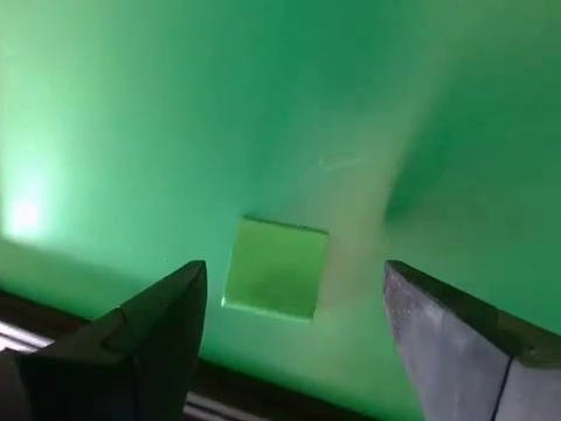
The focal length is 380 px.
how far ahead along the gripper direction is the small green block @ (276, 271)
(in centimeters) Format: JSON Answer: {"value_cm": 1.5}
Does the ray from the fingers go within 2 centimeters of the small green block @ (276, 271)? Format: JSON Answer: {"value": true}
